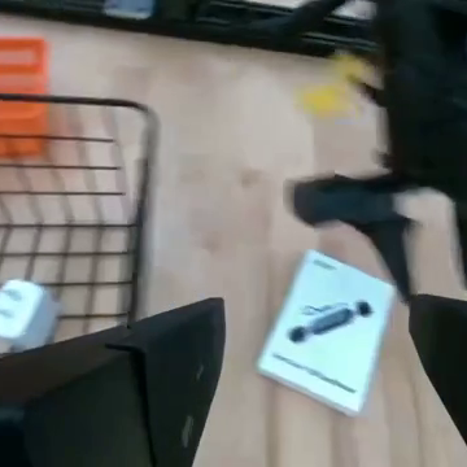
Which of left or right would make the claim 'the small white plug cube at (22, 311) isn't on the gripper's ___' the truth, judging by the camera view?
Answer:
right
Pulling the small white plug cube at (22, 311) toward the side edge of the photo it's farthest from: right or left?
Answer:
right
